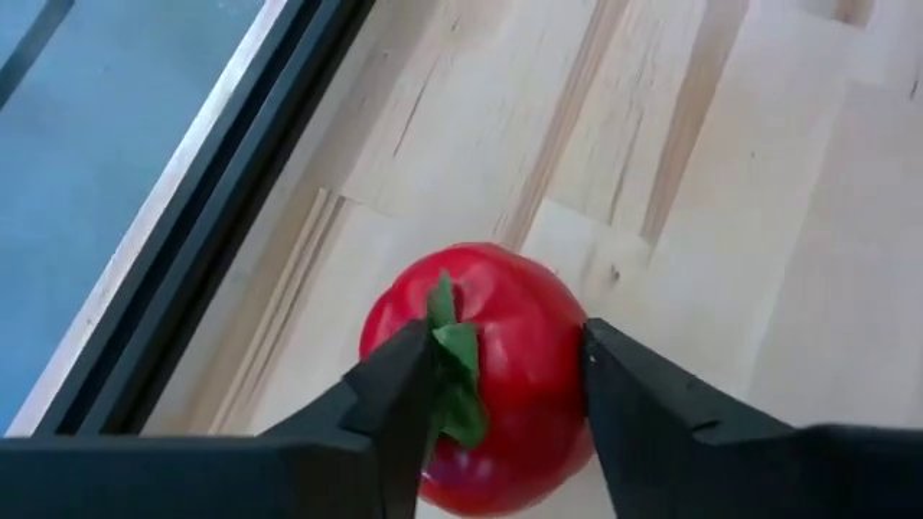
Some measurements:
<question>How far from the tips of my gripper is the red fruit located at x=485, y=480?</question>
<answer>About 3.0 cm straight-line.</answer>
